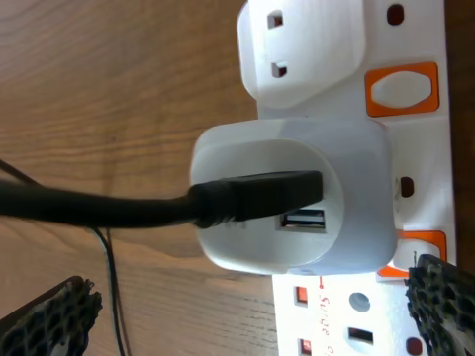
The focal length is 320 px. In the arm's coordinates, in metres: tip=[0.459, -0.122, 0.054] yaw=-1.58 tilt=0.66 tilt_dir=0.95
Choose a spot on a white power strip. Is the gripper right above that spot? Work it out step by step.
White power strip: at (339, 55)
Going straight down, the gripper lands at: (251, 285)
Gap right in the image ≈ 0.019 m
Gap up in the image ≈ 0.074 m
Image right, in the arm's axes = (cos(yaw), sin(yaw)) = (cos(-1.58), sin(-1.58)) = (-0.009, -1.000)
Image up, in the arm's axes = (-sin(yaw), cos(yaw)) = (1.000, -0.009)
Move = gap right × image right + gap up × image up = 0.019 × (-0.009, -1.000) + 0.074 × (1.000, -0.009) = (0.074, -0.020) m
Target = tip + move = (0.459, -0.122) + (0.074, -0.020) = (0.533, -0.142) m
Distance to move = √(0.074² + (-0.020)²) = 0.077 m
Lined up (within 0.02 m)? 0.077 ≥ 0.02, so no
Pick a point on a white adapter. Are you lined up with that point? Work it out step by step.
White adapter: at (333, 237)
Going straight down, the gripper lands at: (251, 285)
Gap right in the image ≈ 0.027 m
Gap up in the image ≈ 0.020 m
Image right, in the arm's axes = (cos(yaw), sin(yaw)) = (cos(-1.58), sin(-1.58)) = (-0.009, -1.000)
Image up, in the arm's axes = (-sin(yaw), cos(yaw)) = (1.000, -0.009)
Move = gap right × image right + gap up × image up = 0.027 × (-0.009, -1.000) + 0.020 × (1.000, -0.009) = (0.020, -0.027) m
Target = tip + move = (0.459, -0.122) + (0.020, -0.027) = (0.479, -0.149) m
Distance to move = √(0.020² + (-0.027)²) = 0.034 m
Lined up (within 0.02 m)? 0.034 ≥ 0.02, so no
